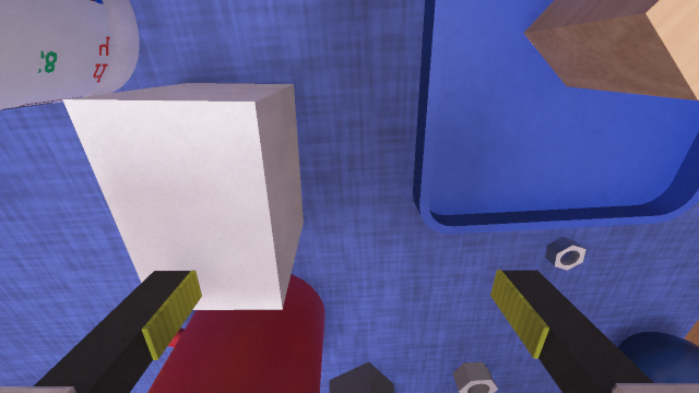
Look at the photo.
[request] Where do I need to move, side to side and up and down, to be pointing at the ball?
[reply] 7.8 inches to the right, 3.9 inches down
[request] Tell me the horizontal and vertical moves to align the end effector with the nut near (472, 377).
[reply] 3.6 inches to the right, 5.6 inches down
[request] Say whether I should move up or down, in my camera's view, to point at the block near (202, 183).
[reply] up
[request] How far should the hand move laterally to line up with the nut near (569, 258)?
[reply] 5.2 inches to the right
